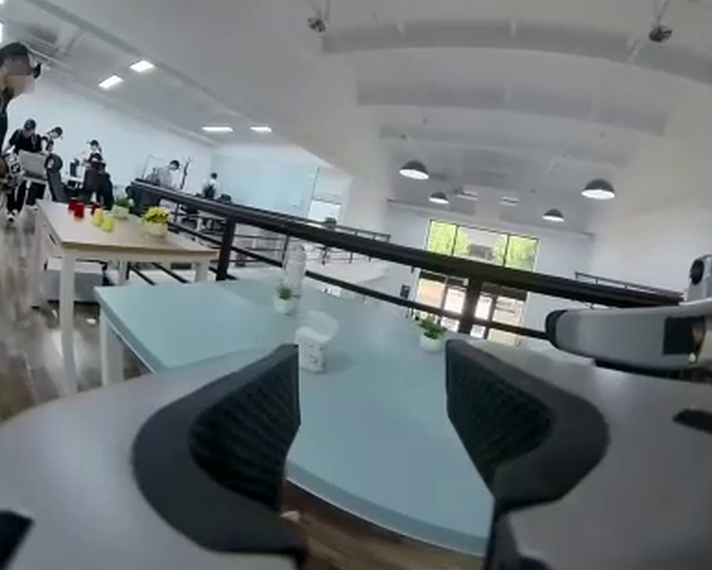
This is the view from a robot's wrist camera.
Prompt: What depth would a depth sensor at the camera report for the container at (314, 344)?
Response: approximately 1.9 feet

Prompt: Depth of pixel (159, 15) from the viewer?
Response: approximately 4.9 feet

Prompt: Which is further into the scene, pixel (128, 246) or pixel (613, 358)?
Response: pixel (128, 246)

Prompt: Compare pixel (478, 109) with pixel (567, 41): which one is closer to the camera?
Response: pixel (567, 41)

